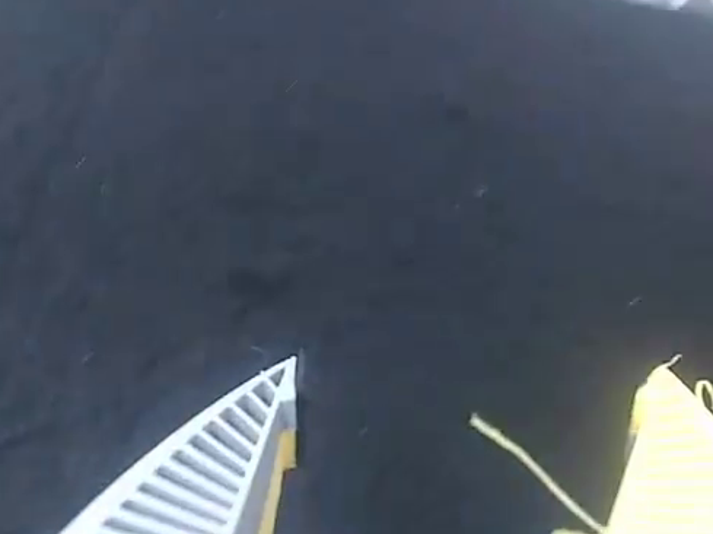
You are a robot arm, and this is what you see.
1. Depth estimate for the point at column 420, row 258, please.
10.0 inches
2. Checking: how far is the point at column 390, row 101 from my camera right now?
12.2 inches
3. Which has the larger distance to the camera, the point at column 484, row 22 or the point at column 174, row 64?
the point at column 484, row 22
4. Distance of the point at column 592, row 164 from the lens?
12.1 inches
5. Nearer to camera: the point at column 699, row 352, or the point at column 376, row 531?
the point at column 376, row 531
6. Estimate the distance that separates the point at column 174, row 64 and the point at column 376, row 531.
8.6 inches
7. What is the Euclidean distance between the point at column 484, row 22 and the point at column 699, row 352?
8.3 inches
